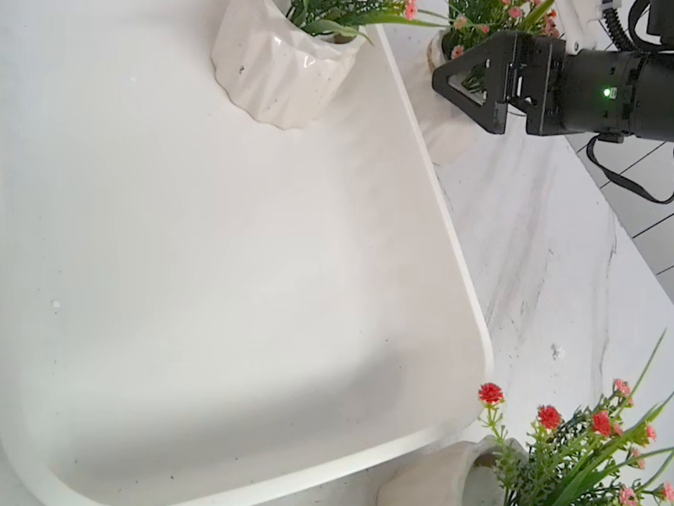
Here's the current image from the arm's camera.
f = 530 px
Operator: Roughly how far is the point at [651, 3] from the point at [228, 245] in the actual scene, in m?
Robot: Approximately 0.308 m
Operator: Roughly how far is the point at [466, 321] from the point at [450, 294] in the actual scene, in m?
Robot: Approximately 0.022 m
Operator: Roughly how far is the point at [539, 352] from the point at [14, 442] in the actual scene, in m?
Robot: Approximately 0.393 m
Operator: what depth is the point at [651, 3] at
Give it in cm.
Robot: Approximately 31.3 cm
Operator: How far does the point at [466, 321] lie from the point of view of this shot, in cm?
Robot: Approximately 33.2 cm
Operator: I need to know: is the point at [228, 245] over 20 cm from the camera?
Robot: Yes
